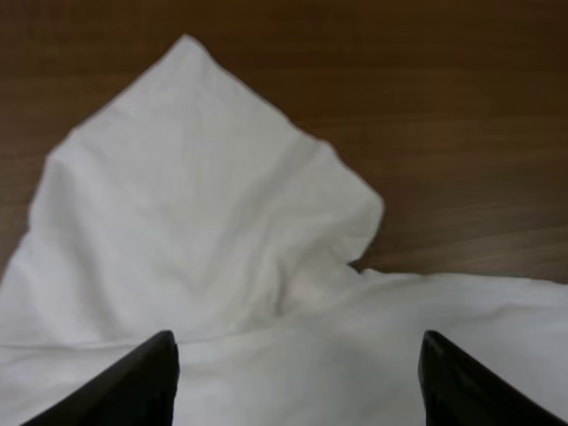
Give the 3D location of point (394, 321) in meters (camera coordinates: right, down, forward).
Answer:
(0.072, 0.071, 0.247)

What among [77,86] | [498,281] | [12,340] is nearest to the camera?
[12,340]

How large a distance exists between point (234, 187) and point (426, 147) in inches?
5.78

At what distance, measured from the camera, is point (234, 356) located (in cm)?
22.2

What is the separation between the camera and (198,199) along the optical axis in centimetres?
23.8

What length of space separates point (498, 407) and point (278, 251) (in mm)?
187

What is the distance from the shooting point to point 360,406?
0.230 meters

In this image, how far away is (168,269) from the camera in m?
0.226

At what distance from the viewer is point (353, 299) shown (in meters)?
0.244

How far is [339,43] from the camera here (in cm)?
28.7

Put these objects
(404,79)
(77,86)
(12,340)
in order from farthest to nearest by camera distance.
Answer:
(404,79), (77,86), (12,340)

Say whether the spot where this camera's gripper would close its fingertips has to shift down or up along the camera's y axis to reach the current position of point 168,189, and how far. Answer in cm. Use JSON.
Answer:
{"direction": "up", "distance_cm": 4.8}

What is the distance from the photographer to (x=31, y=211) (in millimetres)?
218

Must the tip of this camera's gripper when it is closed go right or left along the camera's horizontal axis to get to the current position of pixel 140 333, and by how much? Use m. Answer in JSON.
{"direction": "left", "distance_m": 0.083}

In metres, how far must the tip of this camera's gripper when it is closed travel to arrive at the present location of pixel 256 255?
0.145

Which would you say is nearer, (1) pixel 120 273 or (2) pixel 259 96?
(1) pixel 120 273

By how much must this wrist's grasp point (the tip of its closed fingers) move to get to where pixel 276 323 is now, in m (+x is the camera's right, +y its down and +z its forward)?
(-0.008, 0.033, 0.136)

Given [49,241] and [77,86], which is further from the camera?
[77,86]

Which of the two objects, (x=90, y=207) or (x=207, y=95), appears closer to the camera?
(x=90, y=207)

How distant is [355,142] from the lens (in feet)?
0.889

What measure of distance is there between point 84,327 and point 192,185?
98 mm

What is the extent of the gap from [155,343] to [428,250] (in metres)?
0.221

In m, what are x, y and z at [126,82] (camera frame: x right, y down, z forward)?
(-0.099, -0.082, 0.245)

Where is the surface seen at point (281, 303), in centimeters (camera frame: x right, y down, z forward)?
(-0.2, 5.5, 23.4)

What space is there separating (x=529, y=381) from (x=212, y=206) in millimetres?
248

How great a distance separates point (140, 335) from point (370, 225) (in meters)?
0.157

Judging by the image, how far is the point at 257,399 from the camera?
21.9cm
